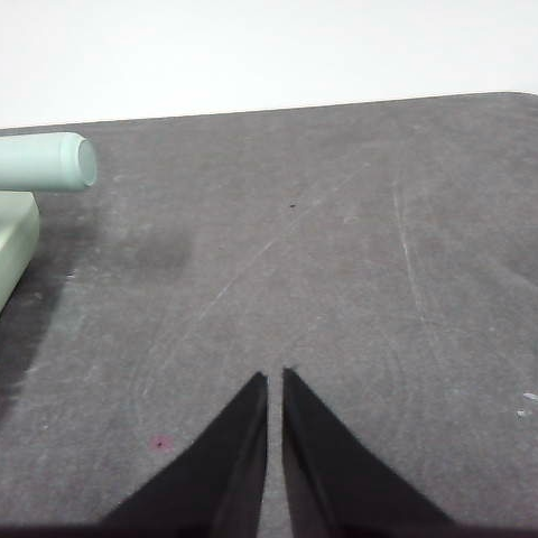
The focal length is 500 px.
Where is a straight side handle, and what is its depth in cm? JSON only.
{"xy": [11, 160], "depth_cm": 26.2}
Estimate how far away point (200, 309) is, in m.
0.33
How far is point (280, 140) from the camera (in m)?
0.59
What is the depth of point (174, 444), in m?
0.25
